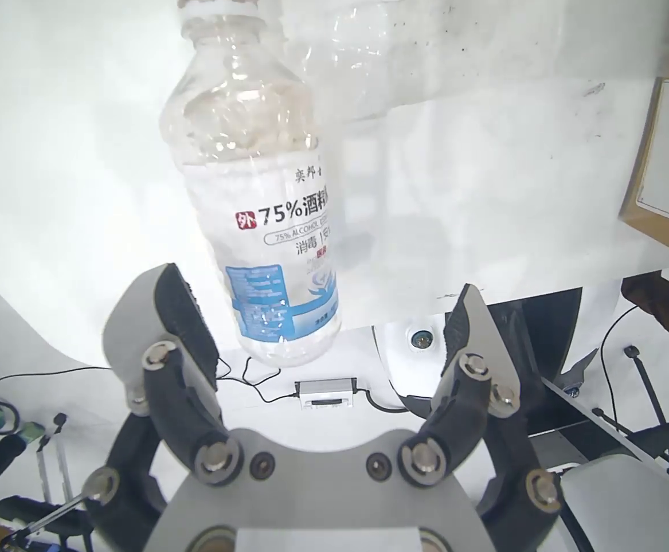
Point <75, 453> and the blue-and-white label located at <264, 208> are 2280 millimeters apart.
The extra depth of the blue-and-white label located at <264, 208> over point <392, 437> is 39 millimeters.
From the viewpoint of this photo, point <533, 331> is 699 millimeters away.
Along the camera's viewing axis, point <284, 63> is 128 millimeters out.
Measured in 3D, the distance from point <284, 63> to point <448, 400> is 158 millimeters.
